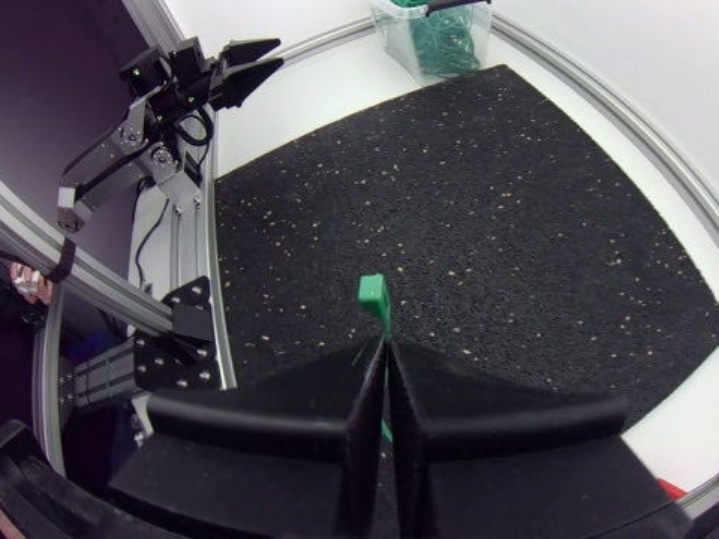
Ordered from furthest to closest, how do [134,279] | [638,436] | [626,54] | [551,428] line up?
[134,279]
[626,54]
[638,436]
[551,428]

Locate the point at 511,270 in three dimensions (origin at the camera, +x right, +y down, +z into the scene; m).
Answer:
(0.170, 0.002, 0.355)

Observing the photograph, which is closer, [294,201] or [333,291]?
[333,291]

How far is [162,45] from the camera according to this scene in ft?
1.877

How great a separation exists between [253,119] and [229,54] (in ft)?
0.820

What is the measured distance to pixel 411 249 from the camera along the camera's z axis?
1.317 feet

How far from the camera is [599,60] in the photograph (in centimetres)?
40.5

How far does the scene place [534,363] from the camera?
30.5cm

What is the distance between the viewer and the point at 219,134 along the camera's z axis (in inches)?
26.25

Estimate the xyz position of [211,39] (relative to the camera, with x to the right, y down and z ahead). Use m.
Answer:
(-0.381, -0.555, 0.642)

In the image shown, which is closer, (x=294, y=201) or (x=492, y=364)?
(x=492, y=364)

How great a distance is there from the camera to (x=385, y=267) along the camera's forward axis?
0.400 meters

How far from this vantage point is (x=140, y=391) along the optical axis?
39.3 cm

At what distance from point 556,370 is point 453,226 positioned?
207 millimetres

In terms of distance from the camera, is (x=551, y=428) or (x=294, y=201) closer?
(x=551, y=428)

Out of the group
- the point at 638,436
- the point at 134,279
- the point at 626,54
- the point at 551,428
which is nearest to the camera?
the point at 551,428

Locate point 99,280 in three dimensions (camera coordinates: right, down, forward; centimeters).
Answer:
(-25.0, 1.4, 25.6)

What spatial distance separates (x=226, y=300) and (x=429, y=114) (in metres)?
0.418

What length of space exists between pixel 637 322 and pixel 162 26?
3.333 ft

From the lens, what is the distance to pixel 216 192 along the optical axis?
1.813 ft

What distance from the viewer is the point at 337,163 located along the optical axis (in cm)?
49.8

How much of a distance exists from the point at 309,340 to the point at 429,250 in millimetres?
174

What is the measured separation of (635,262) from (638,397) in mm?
163
